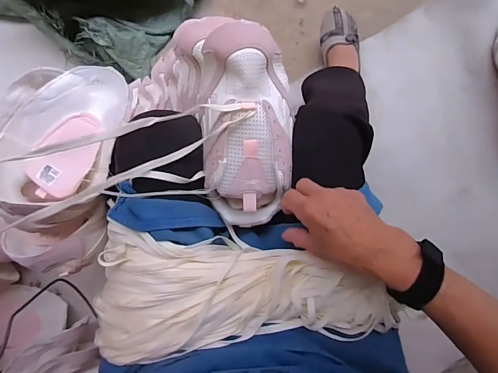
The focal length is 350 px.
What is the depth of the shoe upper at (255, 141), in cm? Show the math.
Endpoints: (245, 21), (249, 227)
Physical size ≈ 24.9 cm
Size in pixels = √((249 − 245)² + (227 − 21)²) = 206 px
Depth = focal length × physical size / size in pixels = 350 × 24.9 / 206 = 42.3 cm
